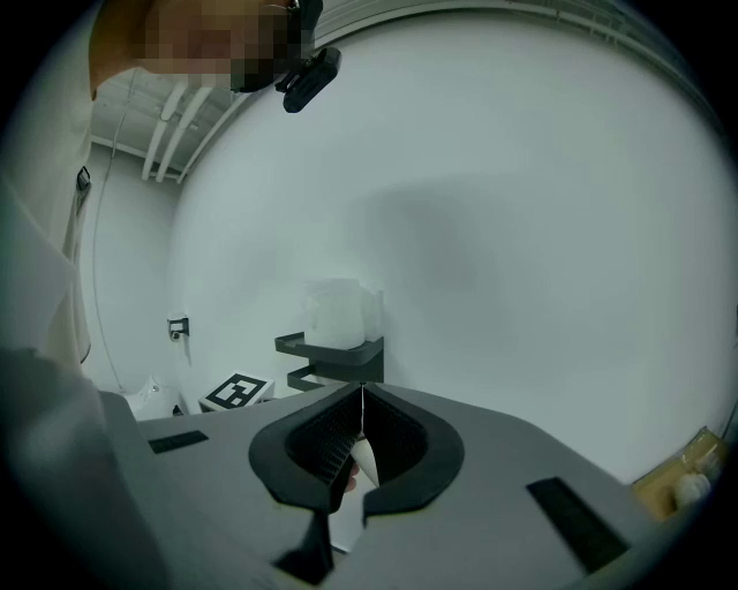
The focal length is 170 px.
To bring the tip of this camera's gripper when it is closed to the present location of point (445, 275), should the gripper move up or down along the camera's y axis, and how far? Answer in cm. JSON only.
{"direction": "up", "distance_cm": 8.1}

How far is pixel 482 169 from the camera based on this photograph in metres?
0.22

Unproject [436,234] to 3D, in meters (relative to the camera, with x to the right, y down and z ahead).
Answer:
(0.108, -0.094, 0.254)

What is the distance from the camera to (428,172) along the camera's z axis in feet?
0.84

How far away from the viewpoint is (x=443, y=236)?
0.25m

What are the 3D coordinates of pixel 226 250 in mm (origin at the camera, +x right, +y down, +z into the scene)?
(-498, -157, 508)

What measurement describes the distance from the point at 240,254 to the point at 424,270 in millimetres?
532

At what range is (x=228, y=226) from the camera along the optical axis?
1.687 ft

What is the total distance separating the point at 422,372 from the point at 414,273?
0.522 ft

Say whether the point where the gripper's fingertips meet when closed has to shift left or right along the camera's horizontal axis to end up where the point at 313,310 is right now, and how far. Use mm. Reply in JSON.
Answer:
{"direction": "left", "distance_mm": 70}

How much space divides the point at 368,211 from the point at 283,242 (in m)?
0.22

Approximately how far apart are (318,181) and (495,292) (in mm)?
412

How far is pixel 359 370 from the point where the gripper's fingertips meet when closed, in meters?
0.21

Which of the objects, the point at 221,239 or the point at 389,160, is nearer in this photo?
the point at 389,160

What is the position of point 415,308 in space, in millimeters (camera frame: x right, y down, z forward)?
(75, 21, 265)

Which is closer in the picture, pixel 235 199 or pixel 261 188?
pixel 261 188

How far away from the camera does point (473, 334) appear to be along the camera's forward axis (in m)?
0.23

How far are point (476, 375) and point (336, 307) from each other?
23.3 cm

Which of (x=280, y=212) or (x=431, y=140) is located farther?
(x=280, y=212)

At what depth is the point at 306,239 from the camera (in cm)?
35.5

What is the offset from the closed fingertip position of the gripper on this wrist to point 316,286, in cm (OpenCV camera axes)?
(-6.5, -6.5, 13.4)

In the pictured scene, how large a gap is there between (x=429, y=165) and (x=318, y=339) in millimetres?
342

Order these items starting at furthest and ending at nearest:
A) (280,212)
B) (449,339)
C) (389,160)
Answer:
1. (280,212)
2. (389,160)
3. (449,339)

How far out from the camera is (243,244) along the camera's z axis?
0.46 meters

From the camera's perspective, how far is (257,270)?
42.1 cm

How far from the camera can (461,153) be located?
233mm

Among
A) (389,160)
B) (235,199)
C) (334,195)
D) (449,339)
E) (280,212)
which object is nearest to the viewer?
(449,339)
